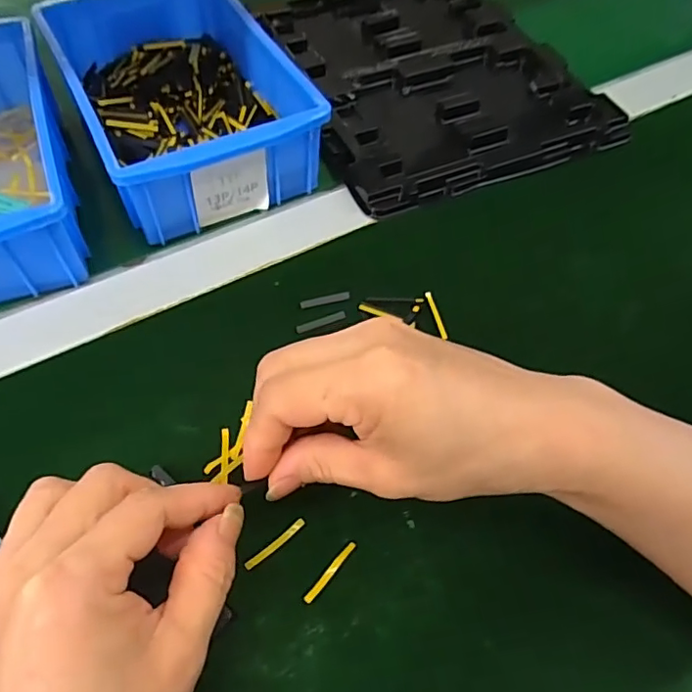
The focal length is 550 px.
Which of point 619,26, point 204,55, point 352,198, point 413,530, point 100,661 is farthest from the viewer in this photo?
point 619,26

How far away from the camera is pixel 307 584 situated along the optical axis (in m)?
0.240

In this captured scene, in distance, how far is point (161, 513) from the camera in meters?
0.186

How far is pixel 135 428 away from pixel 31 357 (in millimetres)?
74

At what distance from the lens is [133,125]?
387 millimetres

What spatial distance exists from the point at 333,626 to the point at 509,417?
122 mm

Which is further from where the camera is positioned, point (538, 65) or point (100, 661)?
point (538, 65)

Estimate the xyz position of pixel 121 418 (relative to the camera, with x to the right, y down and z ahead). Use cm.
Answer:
(-11.8, 3.8, 28.4)

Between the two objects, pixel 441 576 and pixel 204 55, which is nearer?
pixel 441 576

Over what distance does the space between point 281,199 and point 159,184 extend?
86 mm

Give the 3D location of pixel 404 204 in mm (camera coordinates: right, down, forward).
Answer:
(39, -95, 379)

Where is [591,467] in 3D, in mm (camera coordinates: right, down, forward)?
(85, 43, 193)

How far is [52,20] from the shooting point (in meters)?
0.393

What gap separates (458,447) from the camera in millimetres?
188

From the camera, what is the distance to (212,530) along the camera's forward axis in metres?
0.197

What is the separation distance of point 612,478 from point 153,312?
0.254 metres

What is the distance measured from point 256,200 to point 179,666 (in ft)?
0.915

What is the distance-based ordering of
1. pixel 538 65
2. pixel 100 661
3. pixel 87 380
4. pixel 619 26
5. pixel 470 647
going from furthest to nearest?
pixel 619 26 → pixel 538 65 → pixel 87 380 → pixel 470 647 → pixel 100 661

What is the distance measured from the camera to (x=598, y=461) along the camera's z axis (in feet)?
0.634

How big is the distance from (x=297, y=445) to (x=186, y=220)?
196 mm

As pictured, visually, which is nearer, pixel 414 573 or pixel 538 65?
pixel 414 573

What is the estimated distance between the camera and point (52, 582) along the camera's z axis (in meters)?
0.155

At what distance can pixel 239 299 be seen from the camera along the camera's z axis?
1.089ft
